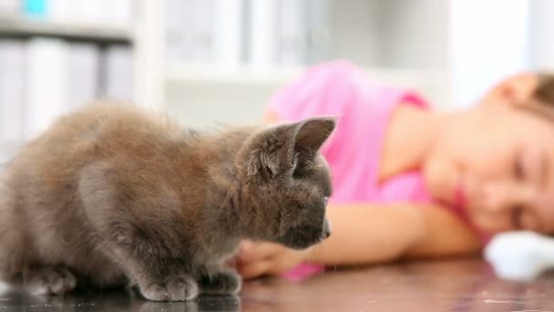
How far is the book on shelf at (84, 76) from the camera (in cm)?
147.6
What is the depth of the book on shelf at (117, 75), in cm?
149.3
